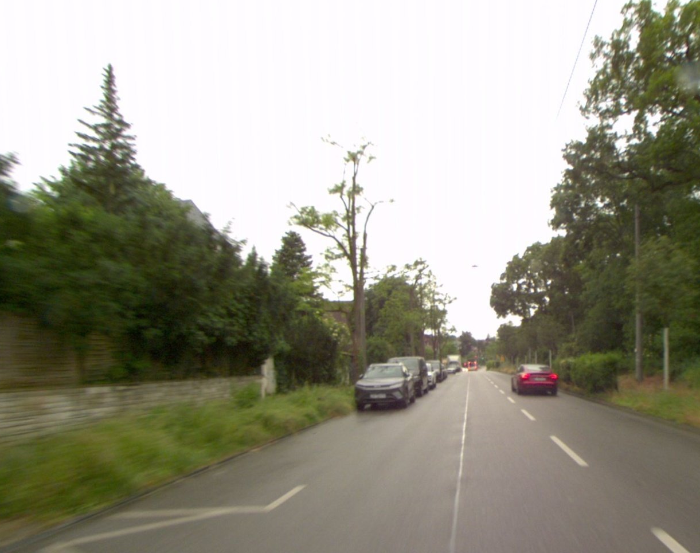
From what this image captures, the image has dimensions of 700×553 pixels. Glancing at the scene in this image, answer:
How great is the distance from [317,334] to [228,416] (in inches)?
646

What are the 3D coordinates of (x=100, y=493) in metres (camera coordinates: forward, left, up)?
(6.83, 2.99, -2.66)

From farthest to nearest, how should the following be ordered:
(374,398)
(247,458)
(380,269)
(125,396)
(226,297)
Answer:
(380,269) → (374,398) → (226,297) → (125,396) → (247,458)

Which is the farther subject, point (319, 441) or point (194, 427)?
point (319, 441)

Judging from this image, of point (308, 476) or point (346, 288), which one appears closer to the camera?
point (308, 476)

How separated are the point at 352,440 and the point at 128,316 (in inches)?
261

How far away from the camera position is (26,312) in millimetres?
13969

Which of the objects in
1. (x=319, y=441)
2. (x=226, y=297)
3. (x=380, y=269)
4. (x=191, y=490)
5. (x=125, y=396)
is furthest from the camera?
(x=380, y=269)

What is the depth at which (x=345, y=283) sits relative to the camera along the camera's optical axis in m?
25.8

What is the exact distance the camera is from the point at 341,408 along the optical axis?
54.2ft

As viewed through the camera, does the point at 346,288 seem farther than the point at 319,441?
Yes

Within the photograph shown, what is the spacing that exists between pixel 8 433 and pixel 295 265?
5297 centimetres

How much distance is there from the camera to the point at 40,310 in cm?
1209

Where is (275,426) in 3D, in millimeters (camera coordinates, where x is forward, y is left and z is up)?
(11871, 1661, -3319)

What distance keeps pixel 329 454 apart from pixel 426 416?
6.27 metres

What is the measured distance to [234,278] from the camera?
17.4 m

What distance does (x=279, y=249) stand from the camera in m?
64.6

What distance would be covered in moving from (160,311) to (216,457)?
634cm

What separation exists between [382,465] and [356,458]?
93 cm

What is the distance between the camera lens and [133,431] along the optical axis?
26.9ft

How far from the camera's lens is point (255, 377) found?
2129 cm

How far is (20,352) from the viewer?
11.9 metres

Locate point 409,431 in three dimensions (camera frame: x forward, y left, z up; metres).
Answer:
(12.36, -1.36, -3.73)
